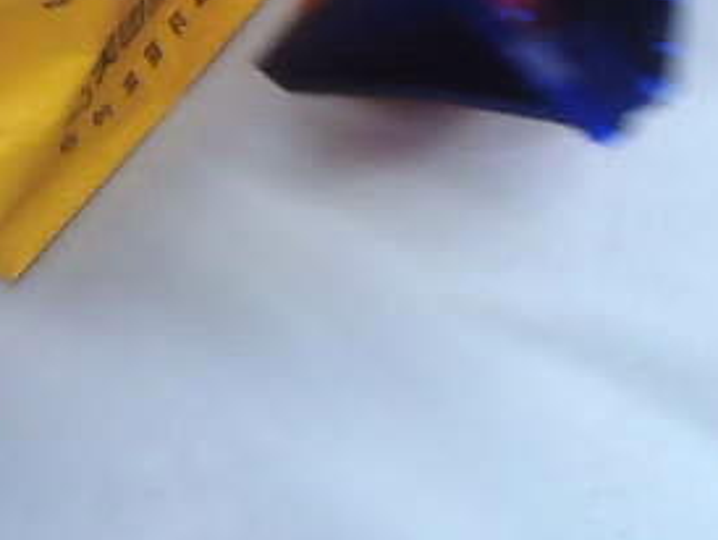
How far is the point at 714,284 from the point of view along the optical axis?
30.4 cm

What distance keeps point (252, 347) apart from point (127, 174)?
8.0cm

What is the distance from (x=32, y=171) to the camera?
34.4 centimetres

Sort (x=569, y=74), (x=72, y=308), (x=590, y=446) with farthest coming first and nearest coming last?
1. (x=72, y=308)
2. (x=590, y=446)
3. (x=569, y=74)

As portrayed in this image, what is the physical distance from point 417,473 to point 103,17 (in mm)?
146

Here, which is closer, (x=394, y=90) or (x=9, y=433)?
(x=394, y=90)

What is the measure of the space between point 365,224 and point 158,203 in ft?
0.212

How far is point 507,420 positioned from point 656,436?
0.038m

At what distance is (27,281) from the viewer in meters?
0.358

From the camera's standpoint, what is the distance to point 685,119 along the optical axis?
0.338m

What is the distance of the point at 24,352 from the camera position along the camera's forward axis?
34.3 cm

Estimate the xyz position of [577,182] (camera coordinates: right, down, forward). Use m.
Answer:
(0.062, -0.025, 0.334)

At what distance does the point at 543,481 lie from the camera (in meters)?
0.283

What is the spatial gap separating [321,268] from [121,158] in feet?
0.259

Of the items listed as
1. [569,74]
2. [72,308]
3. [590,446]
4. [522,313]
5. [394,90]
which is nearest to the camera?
[569,74]

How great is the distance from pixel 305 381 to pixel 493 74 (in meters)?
0.120

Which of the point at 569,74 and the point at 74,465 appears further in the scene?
the point at 74,465

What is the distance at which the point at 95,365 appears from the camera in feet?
1.100

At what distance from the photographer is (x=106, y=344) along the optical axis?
13.31 inches

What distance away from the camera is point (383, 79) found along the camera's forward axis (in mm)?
243

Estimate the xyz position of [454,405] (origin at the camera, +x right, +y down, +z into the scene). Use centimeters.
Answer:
(2.4, 3.4, 30.1)

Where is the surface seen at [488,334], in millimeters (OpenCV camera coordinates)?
(34, 17, 311)

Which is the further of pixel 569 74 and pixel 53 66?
pixel 53 66
